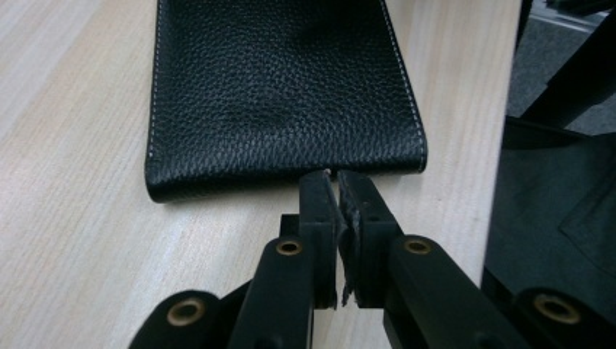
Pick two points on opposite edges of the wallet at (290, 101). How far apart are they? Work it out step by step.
True size: about 9.5 cm
Endpoints: (151, 101), (414, 101)
Apparent size = 414 - 151 = 263 px
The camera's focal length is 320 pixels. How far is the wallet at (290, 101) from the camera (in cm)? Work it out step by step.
Depth = focal length * true size / apparent size = 320 * 9.5 / 263 = 11.6 cm
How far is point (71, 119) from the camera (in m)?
0.134
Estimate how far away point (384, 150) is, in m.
0.104
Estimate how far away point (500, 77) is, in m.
0.150
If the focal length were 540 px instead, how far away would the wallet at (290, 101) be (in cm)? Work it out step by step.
Depth = focal length * true size / apparent size = 540 * 9.5 / 263 = 19.5 cm
